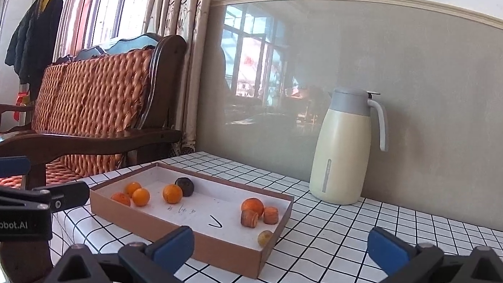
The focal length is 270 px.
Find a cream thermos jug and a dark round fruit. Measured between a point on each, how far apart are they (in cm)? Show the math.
Cream thermos jug: at (342, 148), depth ≈ 60.1 cm
Dark round fruit: at (184, 186), depth ≈ 53.4 cm
Gap in the image plane ≈ 35.0 cm
Depth gap = 60.1 - 53.4 = 6.7 cm
Total distance = sqrt(gap in the image plane^2 + depth gap^2) = sqrt(35.0^2 + 6.7^2) = 35.6 cm
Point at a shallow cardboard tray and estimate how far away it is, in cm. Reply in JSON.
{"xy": [231, 256], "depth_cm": 33.5}
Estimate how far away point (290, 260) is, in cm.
39.2
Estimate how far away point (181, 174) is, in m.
0.57
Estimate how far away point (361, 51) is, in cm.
67.5
